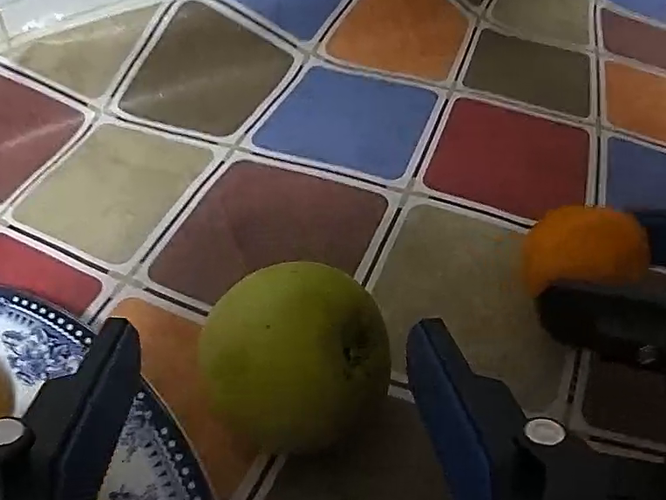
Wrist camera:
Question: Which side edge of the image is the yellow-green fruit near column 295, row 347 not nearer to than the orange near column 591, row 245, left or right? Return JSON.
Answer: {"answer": "right"}

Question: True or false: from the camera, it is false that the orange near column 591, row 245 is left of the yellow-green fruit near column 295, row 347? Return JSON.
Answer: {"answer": "true"}

